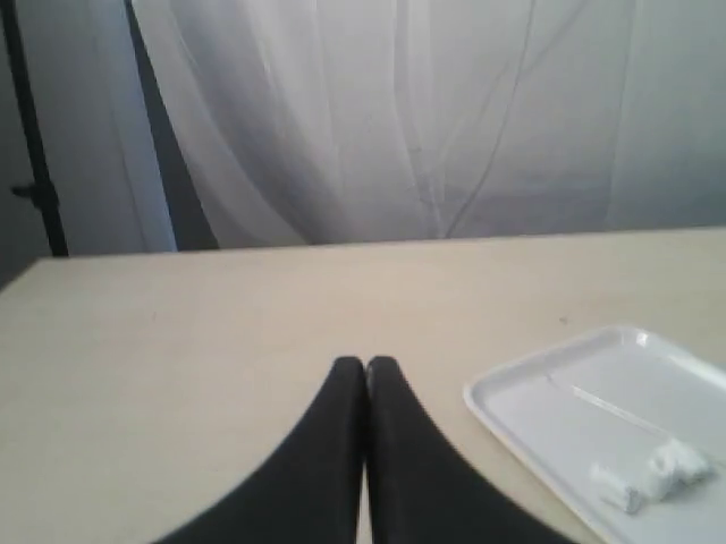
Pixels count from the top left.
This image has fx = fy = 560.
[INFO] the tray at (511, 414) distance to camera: 42cm
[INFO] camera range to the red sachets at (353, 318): not found
